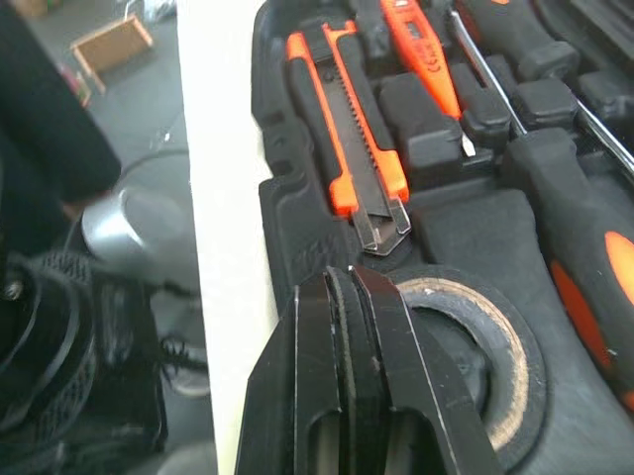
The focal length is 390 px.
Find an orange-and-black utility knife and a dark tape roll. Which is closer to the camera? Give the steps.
Orange-and-black utility knife: at (331, 89), depth ≈ 17.8 cm
Dark tape roll: at (448, 291), depth ≈ 11.3 cm
Depths: 11.3 < 17.8
Answer: dark tape roll
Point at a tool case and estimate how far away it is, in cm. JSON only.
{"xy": [556, 418], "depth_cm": 9.6}
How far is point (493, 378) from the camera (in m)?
0.104
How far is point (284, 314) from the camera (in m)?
0.074
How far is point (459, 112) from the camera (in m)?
0.156
